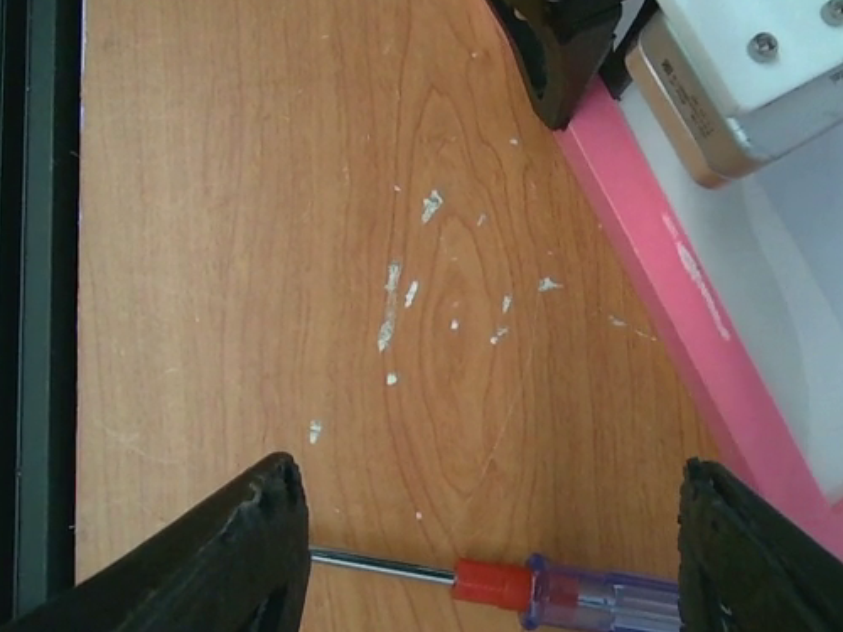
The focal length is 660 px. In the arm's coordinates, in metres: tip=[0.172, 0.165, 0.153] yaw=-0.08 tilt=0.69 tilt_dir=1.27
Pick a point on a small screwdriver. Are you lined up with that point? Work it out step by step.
Small screwdriver: pixel (624, 604)
Where the gripper would land, going straight down: (429, 425)
Offset right in the image ≈ 0.065 m
Offset up in the image ≈ -0.059 m
Image right, in the arm's axes = (cos(yaw), sin(yaw)) = (cos(-0.08), sin(-0.08)) = (0.997, -0.080)
Image up, in the arm's axes = (-sin(yaw), cos(yaw)) = (0.080, 0.997)
Move = offset right * image right + offset up * image up = 0.065 * (0.997, -0.080) + (-0.059) * (0.080, 0.997) = (0.060, -0.064) m
New position = tip + move = (0.172, 0.165) + (0.060, -0.064) = (0.232, 0.101) m
Distance to move = sqrt(0.060^2 + (-0.064)^2) = 0.088 m
Lined up (within 0.02 m)? 0.088 >= 0.02, so no
